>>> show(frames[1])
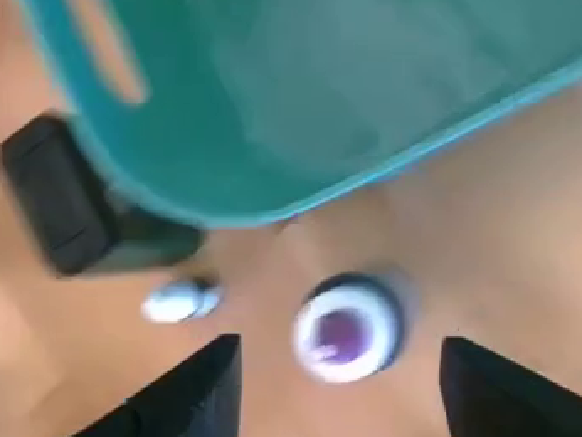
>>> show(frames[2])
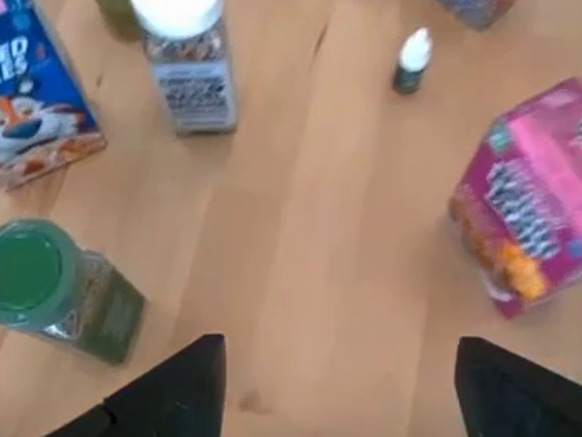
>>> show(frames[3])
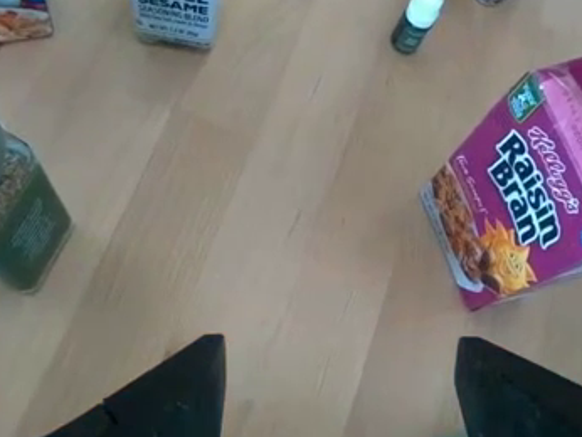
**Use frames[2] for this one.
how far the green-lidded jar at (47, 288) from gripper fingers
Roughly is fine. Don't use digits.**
one hundred forty-eight millimetres

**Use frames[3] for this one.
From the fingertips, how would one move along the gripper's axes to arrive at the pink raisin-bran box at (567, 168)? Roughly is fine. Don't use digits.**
right eighty-five millimetres, up twenty-two millimetres, forward ninety-five millimetres

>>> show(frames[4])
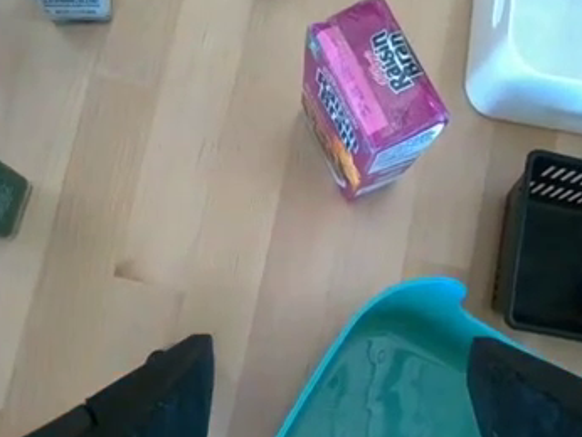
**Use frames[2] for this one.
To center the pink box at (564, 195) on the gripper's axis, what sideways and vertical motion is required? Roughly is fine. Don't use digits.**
right ninety-four millimetres, up eight millimetres

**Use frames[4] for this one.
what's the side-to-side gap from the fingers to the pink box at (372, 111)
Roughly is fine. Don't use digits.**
right twenty-five millimetres

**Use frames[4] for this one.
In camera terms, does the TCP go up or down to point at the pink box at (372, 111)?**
up

